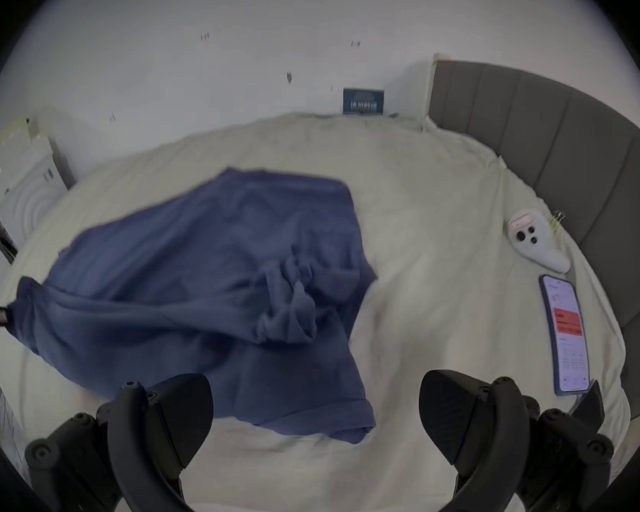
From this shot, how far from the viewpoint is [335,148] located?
42.9 cm

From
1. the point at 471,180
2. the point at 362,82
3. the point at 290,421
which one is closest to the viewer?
the point at 290,421

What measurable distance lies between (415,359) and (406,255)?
109 millimetres

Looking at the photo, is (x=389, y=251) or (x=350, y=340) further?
(x=389, y=251)

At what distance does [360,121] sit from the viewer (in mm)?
645

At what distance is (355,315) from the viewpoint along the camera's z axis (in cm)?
18.1

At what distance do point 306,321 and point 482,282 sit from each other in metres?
0.19

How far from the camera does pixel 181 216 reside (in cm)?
26.8

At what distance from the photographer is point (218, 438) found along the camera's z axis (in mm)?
113

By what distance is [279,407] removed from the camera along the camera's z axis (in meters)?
0.12

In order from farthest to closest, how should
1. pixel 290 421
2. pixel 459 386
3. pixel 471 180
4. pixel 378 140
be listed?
1. pixel 378 140
2. pixel 471 180
3. pixel 290 421
4. pixel 459 386

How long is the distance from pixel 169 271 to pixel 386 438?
0.27 metres

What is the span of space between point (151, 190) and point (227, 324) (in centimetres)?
42.6

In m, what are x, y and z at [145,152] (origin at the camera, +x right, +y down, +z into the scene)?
(-0.786, -0.489, 0.710)

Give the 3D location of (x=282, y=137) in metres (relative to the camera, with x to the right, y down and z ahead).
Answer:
(-0.096, -0.311, 0.512)

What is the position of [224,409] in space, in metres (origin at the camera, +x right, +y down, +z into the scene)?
(-0.070, 0.112, 0.122)

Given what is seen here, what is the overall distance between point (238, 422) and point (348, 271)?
0.16 m

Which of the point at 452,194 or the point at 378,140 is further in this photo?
the point at 378,140

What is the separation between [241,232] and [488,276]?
28.5cm

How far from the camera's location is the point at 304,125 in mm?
604

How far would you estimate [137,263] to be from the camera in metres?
0.22

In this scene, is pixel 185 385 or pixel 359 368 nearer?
pixel 185 385

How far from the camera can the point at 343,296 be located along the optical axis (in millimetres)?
186
